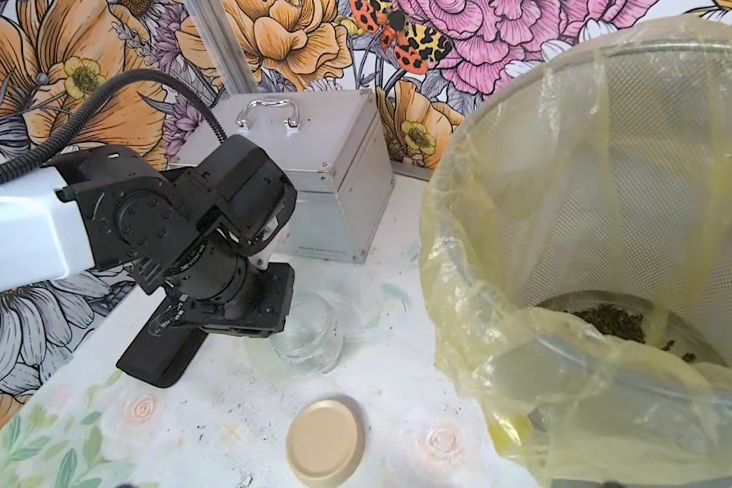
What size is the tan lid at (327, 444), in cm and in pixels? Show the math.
Actual size: about 8.1 cm
Edge pixels: (298, 415), (353, 471)
Size in pixels = sqrt((353 - 298)^2 + (471 - 415)^2) = 78 px
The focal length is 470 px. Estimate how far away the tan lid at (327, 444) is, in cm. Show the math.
Depth = focal length * actual size / size in pixels = 470 * 8.1 / 78 = 48.8 cm
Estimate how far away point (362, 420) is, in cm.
50.6
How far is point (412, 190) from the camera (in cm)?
71.3
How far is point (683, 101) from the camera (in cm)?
34.9
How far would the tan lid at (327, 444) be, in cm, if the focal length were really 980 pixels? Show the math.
Depth = focal length * actual size / size in pixels = 980 * 8.1 / 78 = 101.8 cm
